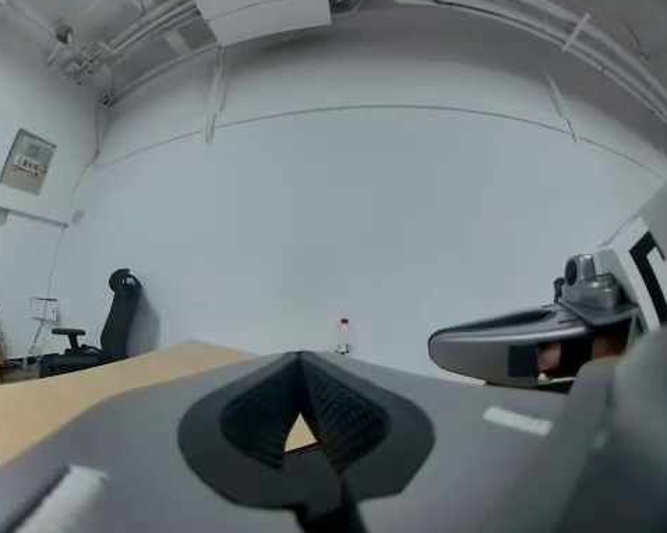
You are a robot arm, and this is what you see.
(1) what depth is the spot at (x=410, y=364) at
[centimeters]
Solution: about 94.6 centimeters
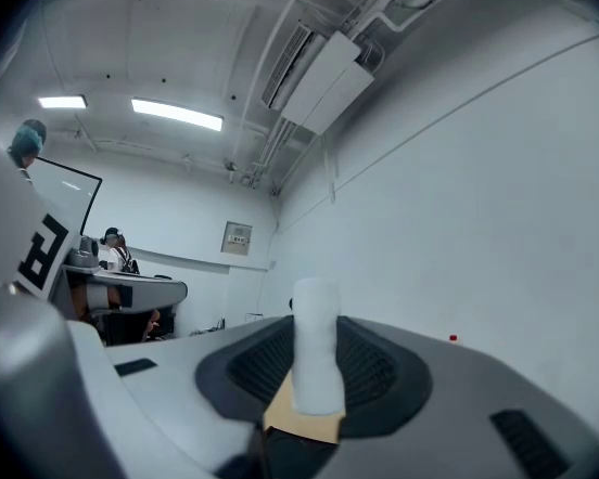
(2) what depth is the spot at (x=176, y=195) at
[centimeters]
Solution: about 254.0 centimeters
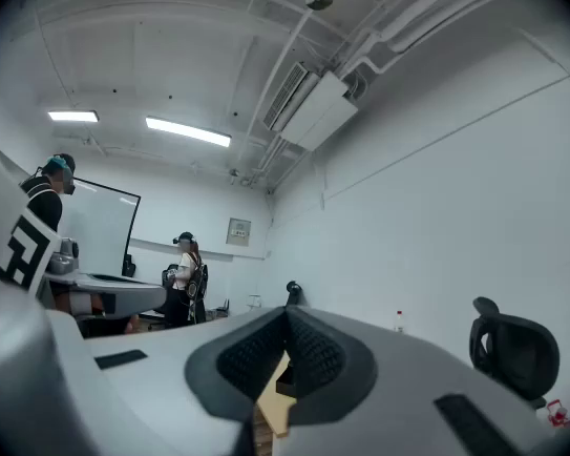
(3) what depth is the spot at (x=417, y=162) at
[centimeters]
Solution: about 99.0 centimeters
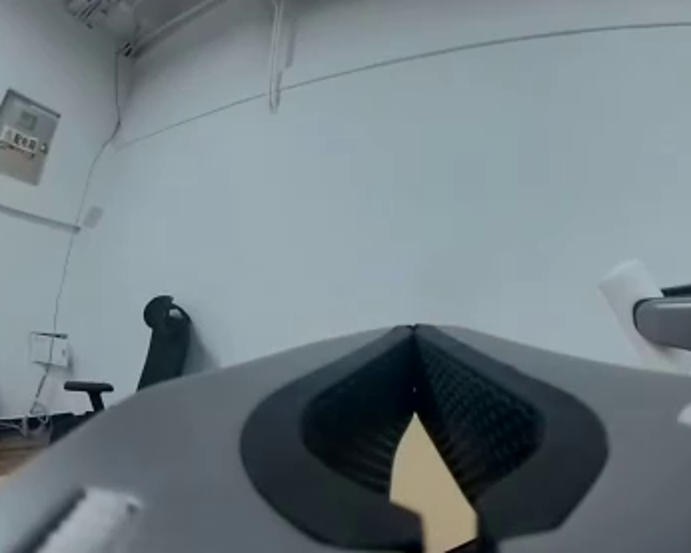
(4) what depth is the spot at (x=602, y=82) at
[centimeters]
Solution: about 70.7 centimeters
